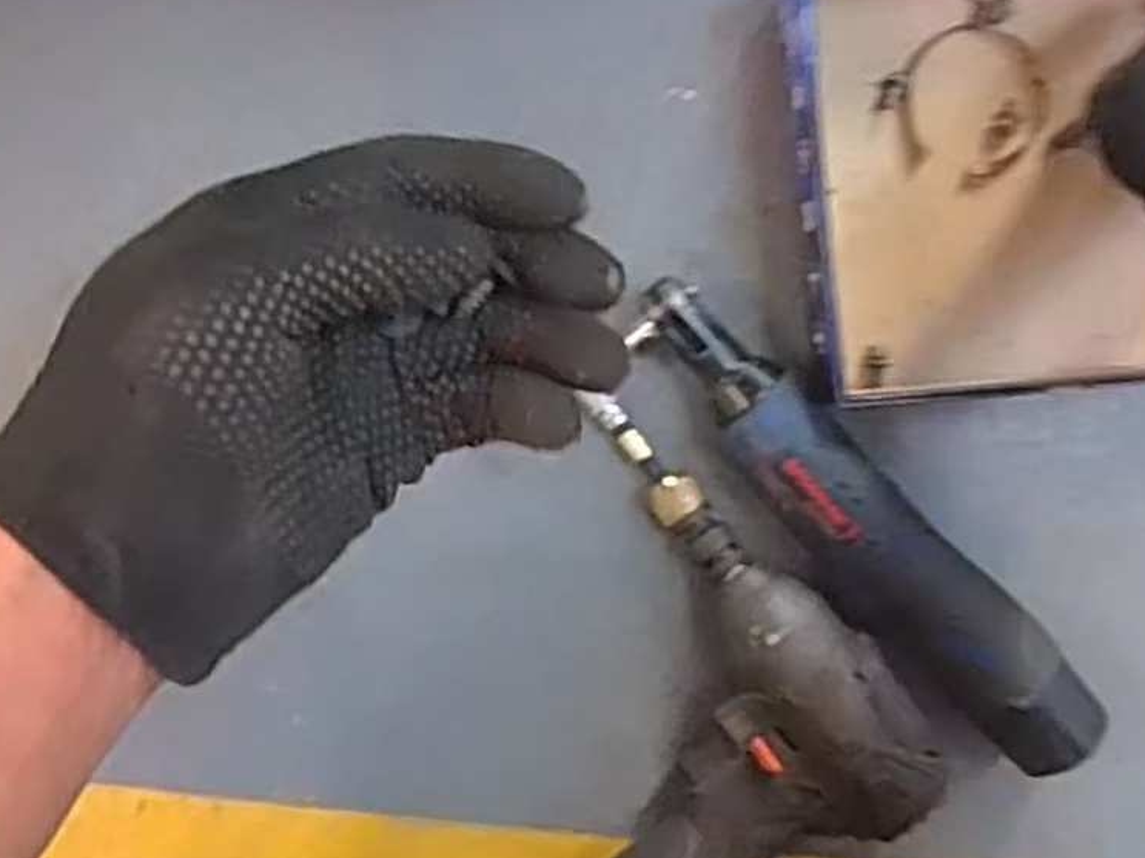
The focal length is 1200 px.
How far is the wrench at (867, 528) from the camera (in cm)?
55.0
